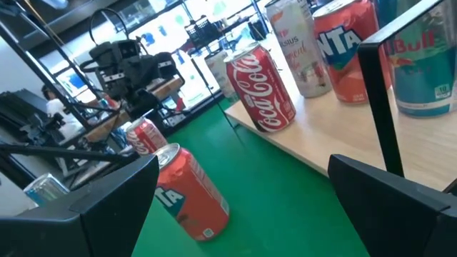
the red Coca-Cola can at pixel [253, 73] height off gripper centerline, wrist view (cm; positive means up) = 1.7
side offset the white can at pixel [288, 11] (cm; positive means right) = 7.0
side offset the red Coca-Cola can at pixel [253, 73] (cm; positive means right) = 2.3
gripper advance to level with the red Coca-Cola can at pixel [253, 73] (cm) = 20.7
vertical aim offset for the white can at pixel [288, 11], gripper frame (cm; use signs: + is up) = 9.3
